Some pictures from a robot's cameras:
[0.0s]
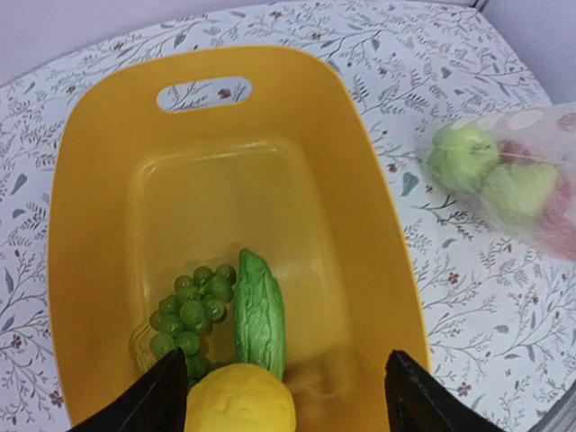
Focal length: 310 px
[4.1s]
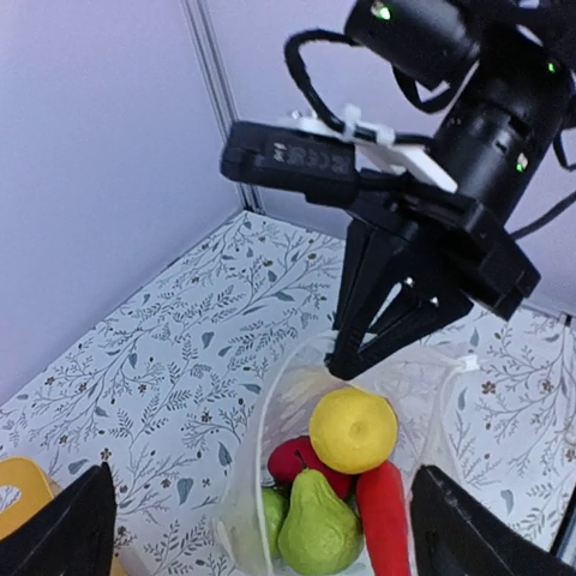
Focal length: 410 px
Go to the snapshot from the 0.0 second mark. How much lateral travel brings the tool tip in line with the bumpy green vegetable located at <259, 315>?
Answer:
left by 2 cm
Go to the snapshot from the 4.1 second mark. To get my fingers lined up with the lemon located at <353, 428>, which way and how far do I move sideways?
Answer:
right by 7 cm
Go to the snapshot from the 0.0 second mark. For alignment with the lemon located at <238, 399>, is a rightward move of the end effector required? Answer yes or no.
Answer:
no
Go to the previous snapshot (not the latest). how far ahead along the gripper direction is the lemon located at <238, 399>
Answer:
approx. 3 cm
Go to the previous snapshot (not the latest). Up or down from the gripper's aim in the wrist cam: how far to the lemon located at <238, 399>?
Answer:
down by 8 cm
